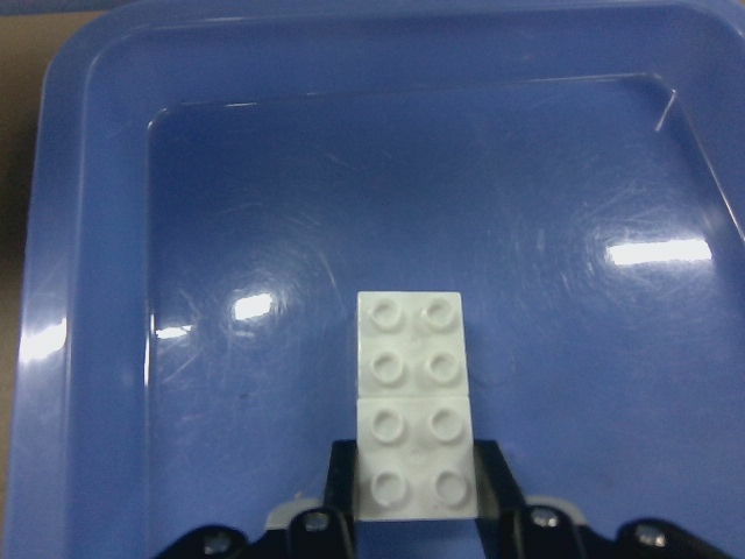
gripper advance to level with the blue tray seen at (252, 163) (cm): 5.4
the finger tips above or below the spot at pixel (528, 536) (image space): above
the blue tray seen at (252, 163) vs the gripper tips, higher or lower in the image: higher
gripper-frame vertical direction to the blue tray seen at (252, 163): up
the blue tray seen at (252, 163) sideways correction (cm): left 5.8
